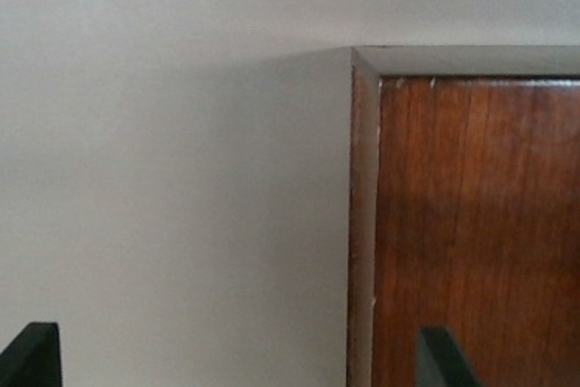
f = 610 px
Prompt: Depth reading at the wooden box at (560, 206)? Reply in plain English.
Response: Somewhere near 290 millimetres.

Prompt: Looking at the wrist feed, should the fingers be moved up or down to point at the wooden box? Reply in plain English.
Response: I'd say up.

Prompt: Please report the left/right offset of the wooden box from the gripper. Reply in plain English.
Response: 147 millimetres right to line up with the wooden box.

